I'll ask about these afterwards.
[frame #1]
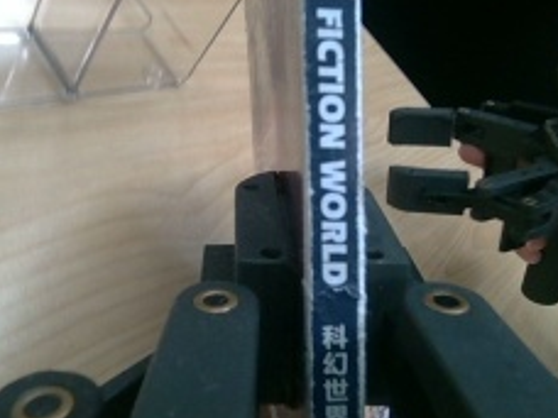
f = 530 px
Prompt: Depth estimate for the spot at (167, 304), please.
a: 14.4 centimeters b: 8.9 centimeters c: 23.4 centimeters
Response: c

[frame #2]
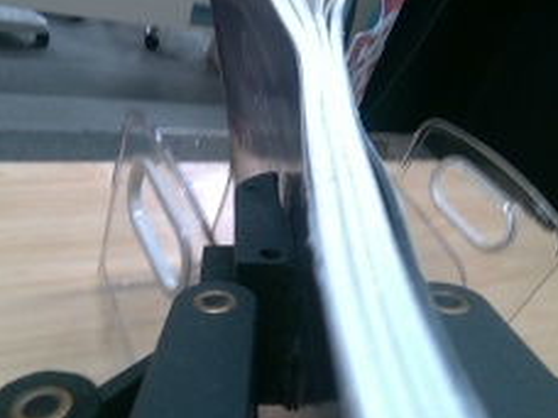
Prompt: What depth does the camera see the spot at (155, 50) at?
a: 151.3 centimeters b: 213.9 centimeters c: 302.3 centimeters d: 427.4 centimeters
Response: b

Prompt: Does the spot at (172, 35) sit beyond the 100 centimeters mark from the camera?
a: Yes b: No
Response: a

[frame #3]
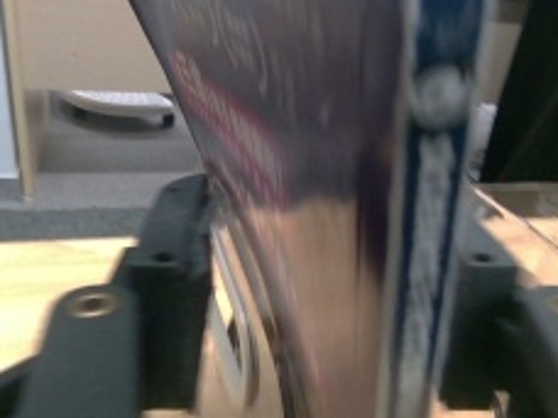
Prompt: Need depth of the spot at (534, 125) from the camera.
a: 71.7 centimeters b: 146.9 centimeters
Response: b

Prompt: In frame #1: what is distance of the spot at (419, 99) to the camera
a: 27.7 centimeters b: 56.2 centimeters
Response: b

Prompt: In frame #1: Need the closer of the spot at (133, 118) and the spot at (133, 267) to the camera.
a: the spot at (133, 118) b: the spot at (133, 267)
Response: b

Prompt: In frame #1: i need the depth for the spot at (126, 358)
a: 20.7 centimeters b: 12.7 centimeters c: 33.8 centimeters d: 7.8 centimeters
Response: a

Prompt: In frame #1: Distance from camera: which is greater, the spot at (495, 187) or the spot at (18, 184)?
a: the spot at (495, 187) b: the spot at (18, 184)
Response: a

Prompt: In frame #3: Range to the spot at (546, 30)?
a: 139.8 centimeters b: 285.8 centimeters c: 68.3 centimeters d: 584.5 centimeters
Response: a

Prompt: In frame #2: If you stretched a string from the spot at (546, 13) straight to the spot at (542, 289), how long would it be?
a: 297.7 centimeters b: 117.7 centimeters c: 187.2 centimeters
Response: b

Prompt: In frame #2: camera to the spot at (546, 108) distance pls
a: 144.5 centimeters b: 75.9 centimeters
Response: a

